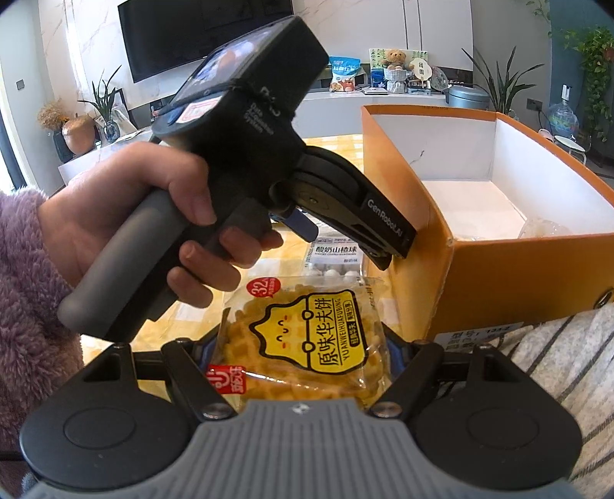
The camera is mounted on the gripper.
* **further back: the point at (282,202) or the yellow waffle pack at (307,338):** The point at (282,202)
* **depth reading for the point at (228,348):** 10.8cm
* **estimated depth of the point at (351,477):** 3.9cm
* **camera range to the point at (478,257):** 11.4cm
* **range to the point at (455,177):** 37.5cm
